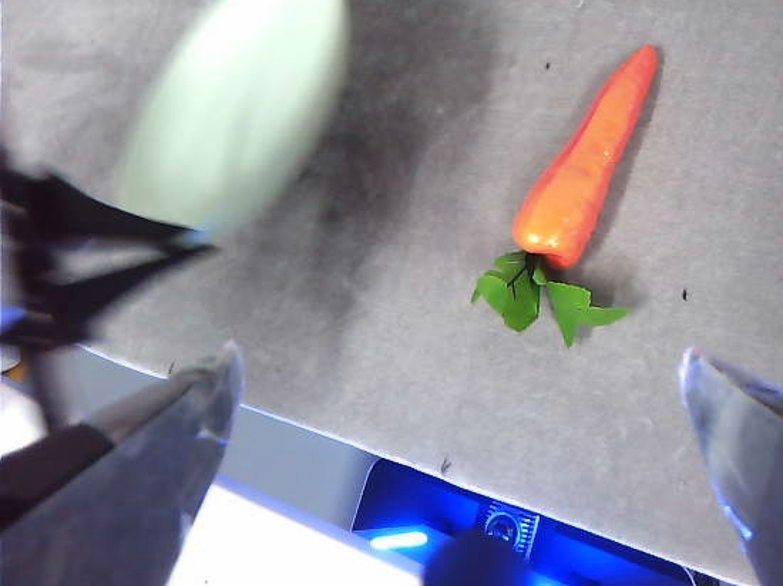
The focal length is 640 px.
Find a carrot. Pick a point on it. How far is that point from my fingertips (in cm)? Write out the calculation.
Where the fingertips would meet: pixel (466, 366), depth ≈ 13.4 cm
Carrot: pixel (555, 222), depth ≈ 34.0 cm
Forward = object depth - fingertip depth = 34.0 - 13.4 = 20.6 cm
Right of the fingertips ≈ 4.7 cm
Down from the fingertips ≈ -3.7 cm
Straight-line distance = √(forward² + right² + down²) = √(20.6² + 4.7² + (-3.7)²) = 21.5 cm
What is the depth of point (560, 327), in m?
0.36
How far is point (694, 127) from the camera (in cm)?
36.0
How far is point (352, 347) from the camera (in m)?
0.41
